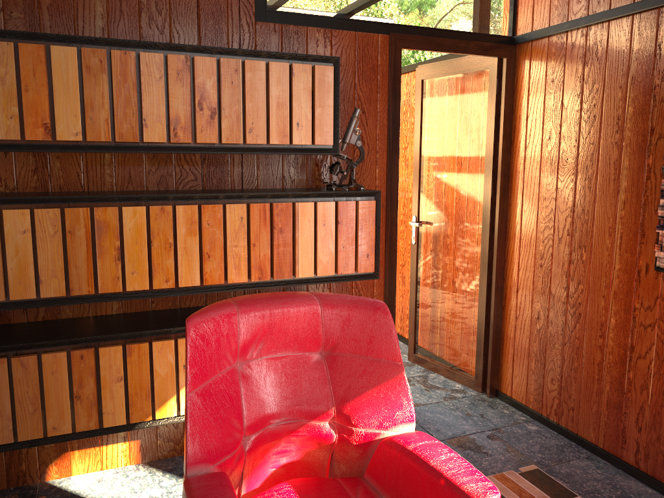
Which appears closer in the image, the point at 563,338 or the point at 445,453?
the point at 445,453

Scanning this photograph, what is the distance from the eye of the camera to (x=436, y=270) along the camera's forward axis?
3580 mm

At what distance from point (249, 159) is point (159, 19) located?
66 cm

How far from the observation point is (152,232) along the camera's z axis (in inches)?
83.3

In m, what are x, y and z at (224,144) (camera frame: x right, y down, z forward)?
(-0.41, -0.40, 2.20)

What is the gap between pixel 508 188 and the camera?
3108mm

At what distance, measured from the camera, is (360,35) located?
2.66 m

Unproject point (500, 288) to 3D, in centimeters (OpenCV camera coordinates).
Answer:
(94, 22, 319)

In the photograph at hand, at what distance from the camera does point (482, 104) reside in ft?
10.4

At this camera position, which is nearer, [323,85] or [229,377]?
[229,377]

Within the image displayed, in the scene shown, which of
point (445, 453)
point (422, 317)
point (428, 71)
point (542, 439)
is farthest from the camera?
point (422, 317)

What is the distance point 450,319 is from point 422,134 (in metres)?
1.16

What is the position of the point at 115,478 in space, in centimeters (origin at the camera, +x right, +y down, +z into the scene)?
(-91, 97, 242)

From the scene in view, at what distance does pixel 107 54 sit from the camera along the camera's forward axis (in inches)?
78.7

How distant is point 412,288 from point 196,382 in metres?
2.57

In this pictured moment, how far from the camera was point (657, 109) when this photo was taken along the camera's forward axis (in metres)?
2.28

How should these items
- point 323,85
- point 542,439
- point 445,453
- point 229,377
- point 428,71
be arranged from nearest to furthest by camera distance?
1. point 445,453
2. point 229,377
3. point 323,85
4. point 542,439
5. point 428,71

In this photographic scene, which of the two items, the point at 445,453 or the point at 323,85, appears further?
the point at 323,85

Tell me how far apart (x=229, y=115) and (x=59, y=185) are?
0.74 m

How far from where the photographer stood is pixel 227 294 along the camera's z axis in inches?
102

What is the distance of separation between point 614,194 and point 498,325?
3.37 ft

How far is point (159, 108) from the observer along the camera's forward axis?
2.06 m

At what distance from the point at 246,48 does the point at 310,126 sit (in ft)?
1.63
